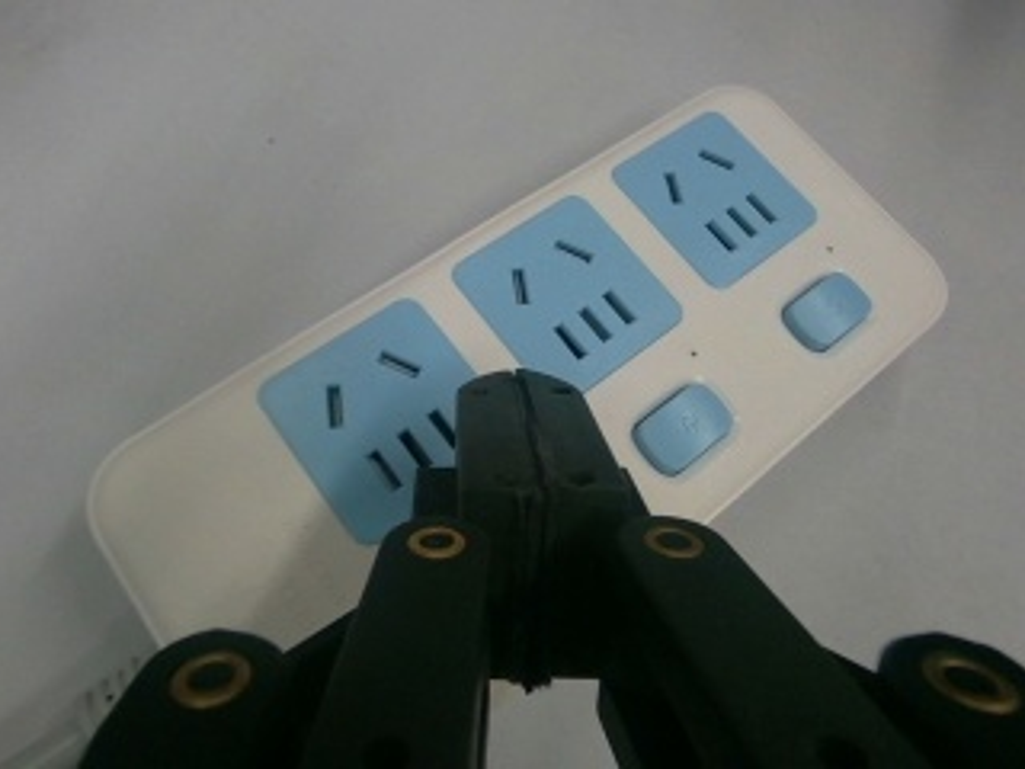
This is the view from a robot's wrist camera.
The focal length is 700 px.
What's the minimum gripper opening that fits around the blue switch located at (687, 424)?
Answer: Around 11 millimetres
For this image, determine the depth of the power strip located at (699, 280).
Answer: Around 138 millimetres
